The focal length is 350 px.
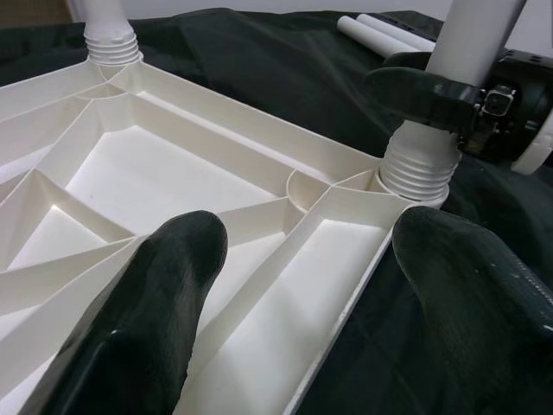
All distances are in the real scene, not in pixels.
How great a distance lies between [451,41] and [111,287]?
0.666 ft

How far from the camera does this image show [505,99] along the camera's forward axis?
0.588ft

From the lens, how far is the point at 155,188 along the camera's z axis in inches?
10.71

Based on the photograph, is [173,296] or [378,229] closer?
[173,296]

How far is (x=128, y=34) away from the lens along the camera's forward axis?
0.327 metres

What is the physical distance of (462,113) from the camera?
0.189 meters

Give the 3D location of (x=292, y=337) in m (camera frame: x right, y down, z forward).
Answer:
(0.007, 0.070, 0.187)

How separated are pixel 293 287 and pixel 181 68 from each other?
1.040ft

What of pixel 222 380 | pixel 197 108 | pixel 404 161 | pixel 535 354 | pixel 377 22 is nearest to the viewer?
pixel 535 354

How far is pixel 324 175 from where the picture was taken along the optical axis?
0.944 feet

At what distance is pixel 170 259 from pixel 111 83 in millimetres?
314

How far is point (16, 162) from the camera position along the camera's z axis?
271 millimetres

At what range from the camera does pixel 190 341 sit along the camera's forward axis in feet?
0.266

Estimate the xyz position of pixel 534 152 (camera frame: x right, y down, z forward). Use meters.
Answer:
(0.131, -0.027, 0.180)

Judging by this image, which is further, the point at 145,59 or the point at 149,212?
the point at 145,59

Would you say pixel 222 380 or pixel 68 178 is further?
pixel 68 178

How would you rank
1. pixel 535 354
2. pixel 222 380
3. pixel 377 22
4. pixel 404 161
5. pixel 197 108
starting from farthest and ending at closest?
1. pixel 377 22
2. pixel 197 108
3. pixel 404 161
4. pixel 222 380
5. pixel 535 354

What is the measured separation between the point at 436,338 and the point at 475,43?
0.556 ft

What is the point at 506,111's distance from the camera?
0.181 m

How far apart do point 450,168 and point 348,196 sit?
6.8 cm

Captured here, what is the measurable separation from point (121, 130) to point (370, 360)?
0.284m

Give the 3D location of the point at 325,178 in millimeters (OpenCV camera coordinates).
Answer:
(37, -22, 287)

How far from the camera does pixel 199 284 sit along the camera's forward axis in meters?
0.085
